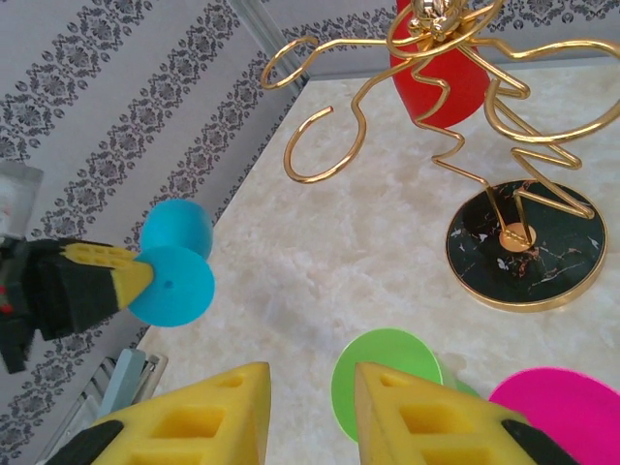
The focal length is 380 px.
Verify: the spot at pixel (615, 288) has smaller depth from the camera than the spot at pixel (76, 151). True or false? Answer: true
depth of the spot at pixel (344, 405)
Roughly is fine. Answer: 274 mm
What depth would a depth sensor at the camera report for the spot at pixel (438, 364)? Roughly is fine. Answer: 253 mm
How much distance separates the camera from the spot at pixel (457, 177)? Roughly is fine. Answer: 511 mm
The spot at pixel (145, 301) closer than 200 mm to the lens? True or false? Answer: false
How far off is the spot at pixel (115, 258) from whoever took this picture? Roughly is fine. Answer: 300 mm
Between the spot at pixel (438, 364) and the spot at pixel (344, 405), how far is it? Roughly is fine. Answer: 74 mm
